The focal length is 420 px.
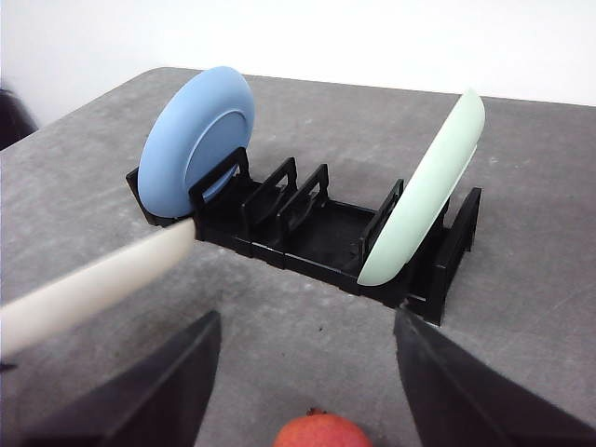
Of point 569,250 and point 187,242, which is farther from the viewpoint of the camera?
point 569,250

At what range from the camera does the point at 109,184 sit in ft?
2.162

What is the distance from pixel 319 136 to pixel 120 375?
62.0 centimetres

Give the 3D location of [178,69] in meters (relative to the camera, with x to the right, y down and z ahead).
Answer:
(-0.302, -0.362, 1.001)

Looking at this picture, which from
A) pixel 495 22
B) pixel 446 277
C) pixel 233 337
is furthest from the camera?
pixel 495 22

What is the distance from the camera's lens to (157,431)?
0.272ft

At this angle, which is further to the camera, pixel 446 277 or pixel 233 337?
pixel 233 337

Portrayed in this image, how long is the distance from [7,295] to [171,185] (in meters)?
0.253

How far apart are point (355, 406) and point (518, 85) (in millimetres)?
566

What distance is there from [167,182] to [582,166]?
0.503 meters

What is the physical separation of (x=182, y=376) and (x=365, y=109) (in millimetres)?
682

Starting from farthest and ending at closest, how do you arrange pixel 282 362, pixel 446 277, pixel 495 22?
1. pixel 495 22
2. pixel 282 362
3. pixel 446 277

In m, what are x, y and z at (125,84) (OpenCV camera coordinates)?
(-0.417, -0.319, 0.976)

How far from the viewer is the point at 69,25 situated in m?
1.080

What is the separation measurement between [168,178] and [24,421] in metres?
0.258

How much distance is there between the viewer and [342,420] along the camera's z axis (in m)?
0.285

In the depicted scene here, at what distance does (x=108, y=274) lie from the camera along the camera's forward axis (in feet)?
0.992

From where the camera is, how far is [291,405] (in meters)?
0.356

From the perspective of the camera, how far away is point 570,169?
532 millimetres

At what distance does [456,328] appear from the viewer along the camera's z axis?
0.388m

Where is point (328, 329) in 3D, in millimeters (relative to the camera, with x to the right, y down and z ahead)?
(21, 103, 406)

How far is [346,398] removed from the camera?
354 millimetres
